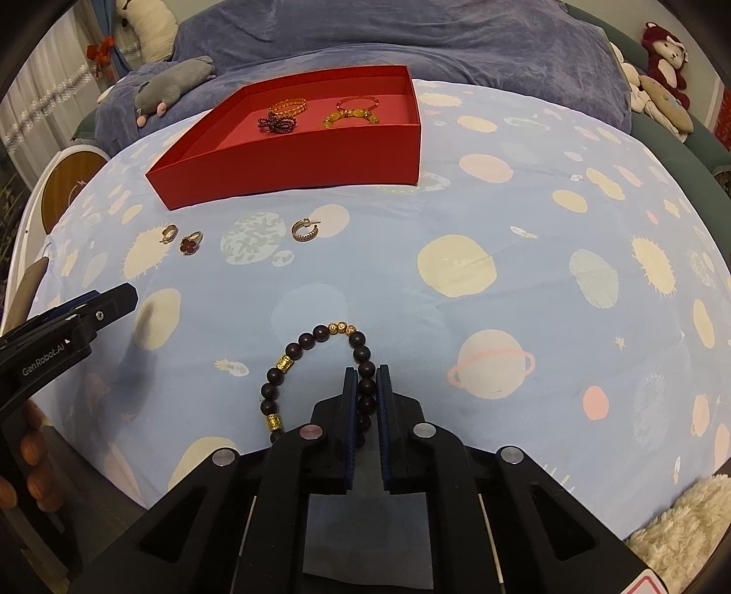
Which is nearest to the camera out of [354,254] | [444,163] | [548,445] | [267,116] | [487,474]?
[487,474]

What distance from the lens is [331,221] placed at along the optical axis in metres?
0.18

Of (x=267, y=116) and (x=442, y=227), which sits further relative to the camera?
(x=267, y=116)

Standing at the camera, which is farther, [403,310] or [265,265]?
[265,265]

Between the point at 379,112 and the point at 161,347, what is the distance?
32.4 cm

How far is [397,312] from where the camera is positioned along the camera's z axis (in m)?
0.14

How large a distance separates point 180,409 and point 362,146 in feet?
0.65

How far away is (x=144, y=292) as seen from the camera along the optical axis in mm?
171

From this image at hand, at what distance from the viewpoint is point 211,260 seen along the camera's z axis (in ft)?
0.58

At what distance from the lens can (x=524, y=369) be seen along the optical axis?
0.12 m

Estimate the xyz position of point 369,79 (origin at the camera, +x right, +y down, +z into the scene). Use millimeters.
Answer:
(4, -311, 295)

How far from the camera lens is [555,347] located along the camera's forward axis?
125 millimetres

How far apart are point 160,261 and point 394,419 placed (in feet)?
0.72

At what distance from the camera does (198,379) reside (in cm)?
13.4

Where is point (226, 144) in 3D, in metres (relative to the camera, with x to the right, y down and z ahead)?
(-0.176, -0.204, 0.280)

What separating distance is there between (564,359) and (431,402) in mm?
77

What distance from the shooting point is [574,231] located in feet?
0.54
